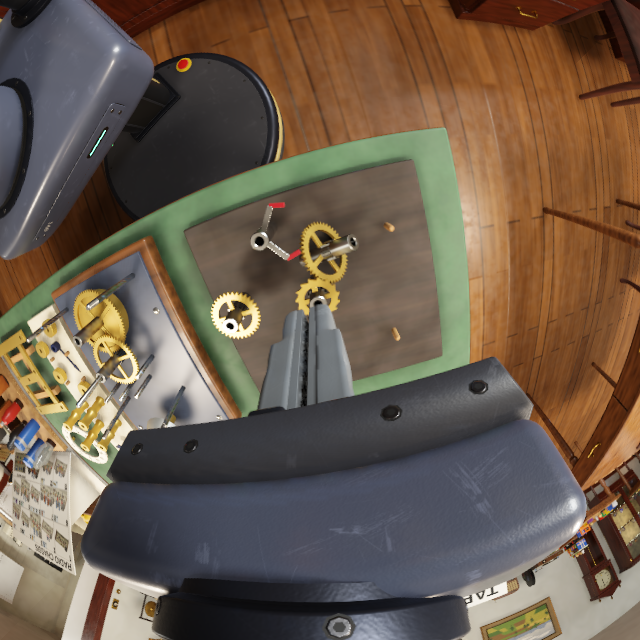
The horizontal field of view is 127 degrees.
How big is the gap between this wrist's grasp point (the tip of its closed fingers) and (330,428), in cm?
9.8

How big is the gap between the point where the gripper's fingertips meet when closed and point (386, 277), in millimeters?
143

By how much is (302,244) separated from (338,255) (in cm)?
3.0

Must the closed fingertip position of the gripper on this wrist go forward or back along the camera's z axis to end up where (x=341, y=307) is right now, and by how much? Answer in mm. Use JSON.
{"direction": "forward", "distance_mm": 131}

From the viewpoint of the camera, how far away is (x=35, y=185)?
15.8 cm

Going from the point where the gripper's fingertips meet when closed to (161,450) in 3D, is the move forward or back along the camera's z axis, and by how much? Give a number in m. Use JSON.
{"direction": "back", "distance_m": 0.091}

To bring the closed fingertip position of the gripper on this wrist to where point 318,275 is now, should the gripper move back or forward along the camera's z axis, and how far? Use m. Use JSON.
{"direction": "forward", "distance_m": 0.073}

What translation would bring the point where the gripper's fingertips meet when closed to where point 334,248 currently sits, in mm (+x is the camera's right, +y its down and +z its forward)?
(16, -58, 67)

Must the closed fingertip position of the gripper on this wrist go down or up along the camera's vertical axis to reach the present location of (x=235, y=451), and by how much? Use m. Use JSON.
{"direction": "down", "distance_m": 0.028}

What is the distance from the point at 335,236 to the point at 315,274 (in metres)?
0.047

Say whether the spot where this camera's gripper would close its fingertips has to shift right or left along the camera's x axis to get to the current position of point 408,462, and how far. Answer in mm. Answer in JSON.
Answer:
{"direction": "right", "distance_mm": 21}

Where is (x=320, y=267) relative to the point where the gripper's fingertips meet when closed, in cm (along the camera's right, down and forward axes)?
(0.5, -5.1, 11.2)

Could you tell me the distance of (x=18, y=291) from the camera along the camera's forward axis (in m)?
1.068

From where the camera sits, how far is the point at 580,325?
126.6cm

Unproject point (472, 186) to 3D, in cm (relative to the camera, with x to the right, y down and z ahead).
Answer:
(60.0, -52.6, 94.9)

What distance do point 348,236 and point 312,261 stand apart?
44 mm

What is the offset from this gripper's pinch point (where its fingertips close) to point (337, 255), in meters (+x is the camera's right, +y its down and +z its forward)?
(0.019, -0.054, 0.072)

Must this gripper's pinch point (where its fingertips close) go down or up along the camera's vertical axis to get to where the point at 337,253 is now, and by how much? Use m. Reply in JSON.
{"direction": "up", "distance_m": 0.055}

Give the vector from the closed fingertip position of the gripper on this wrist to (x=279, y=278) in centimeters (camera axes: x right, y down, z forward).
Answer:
(-3.4, -4.2, 11.6)

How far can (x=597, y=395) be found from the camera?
1604 millimetres
